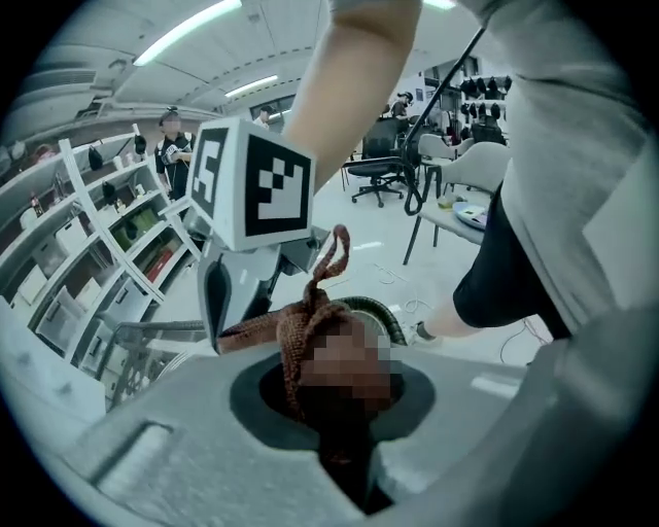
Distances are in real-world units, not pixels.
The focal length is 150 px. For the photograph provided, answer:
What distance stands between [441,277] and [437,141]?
1694mm

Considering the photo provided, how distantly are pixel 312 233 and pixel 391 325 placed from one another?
11.2cm

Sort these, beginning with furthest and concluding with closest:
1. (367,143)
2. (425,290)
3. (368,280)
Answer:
(367,143) → (368,280) → (425,290)

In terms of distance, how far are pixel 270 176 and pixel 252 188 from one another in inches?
0.50

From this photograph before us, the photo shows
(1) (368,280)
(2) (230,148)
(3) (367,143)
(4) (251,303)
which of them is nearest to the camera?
(2) (230,148)

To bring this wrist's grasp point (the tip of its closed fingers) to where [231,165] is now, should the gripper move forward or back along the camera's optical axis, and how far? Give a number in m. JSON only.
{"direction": "back", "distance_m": 0.048}

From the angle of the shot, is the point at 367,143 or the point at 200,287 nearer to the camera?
the point at 200,287

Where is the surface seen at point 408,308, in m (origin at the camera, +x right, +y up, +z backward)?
(0.440, -0.281, -0.792)

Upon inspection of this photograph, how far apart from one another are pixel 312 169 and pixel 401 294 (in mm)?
930

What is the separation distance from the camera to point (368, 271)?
1069mm

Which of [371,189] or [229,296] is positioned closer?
[229,296]

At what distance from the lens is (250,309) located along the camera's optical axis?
10.8 cm

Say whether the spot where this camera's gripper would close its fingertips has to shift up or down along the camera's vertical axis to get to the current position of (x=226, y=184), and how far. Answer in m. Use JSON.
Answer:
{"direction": "up", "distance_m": 0.090}

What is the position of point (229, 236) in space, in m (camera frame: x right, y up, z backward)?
(-0.048, 0.011, -0.066)

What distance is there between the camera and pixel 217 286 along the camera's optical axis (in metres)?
0.134

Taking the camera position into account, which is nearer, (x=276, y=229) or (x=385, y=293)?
(x=276, y=229)

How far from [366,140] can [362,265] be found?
1.773 meters

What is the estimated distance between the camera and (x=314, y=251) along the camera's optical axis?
0.431ft

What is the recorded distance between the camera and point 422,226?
1.296 meters

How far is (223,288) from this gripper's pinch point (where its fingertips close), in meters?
0.121

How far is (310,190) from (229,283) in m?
0.097

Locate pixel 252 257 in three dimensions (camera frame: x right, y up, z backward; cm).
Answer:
(-5.3, 0.0, -10.1)

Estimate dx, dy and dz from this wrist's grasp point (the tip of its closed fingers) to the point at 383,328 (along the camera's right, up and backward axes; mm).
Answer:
(44, -15, -27)

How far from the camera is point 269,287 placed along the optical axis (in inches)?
4.88

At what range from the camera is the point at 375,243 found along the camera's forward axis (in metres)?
1.284

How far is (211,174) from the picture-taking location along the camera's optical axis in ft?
0.226

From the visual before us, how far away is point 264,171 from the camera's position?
0.071 meters
